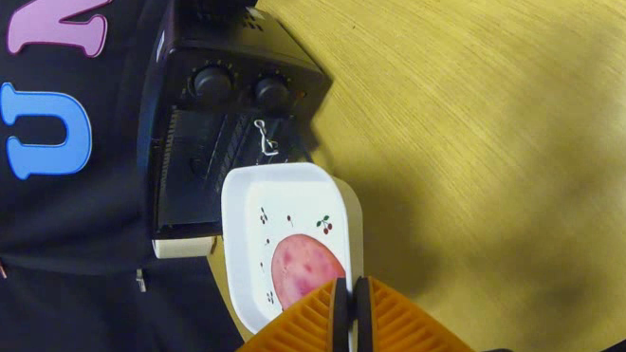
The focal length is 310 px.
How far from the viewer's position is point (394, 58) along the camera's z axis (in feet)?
0.913

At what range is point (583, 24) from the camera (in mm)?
126

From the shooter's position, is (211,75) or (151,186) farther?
(151,186)

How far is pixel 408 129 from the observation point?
27.4 centimetres

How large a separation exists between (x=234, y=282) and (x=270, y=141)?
180mm

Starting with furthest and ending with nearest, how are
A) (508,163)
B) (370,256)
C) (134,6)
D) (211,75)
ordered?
(134,6)
(370,256)
(211,75)
(508,163)

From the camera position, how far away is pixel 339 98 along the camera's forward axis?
35.2 centimetres

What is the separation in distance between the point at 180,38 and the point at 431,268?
13.26 inches

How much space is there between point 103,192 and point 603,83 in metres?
1.141

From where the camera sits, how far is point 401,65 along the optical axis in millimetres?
273

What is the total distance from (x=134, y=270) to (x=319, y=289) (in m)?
1.108

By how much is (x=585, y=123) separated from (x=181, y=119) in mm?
346

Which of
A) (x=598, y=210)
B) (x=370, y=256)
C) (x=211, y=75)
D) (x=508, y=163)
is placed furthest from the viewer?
(x=370, y=256)

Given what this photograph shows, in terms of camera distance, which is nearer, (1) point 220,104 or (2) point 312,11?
(1) point 220,104

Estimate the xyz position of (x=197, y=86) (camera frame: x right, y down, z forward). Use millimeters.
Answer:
(-107, -89, 258)

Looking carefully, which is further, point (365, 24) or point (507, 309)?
point (365, 24)

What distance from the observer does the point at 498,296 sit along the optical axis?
0.206 meters

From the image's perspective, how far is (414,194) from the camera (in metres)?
0.276

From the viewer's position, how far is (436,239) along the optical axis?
0.845ft

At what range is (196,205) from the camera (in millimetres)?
427

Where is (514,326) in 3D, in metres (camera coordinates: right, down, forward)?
(0.160, 0.151, 0.190)

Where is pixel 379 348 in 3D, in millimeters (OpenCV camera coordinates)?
(20, 67, 88)

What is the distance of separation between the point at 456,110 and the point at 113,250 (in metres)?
1.171
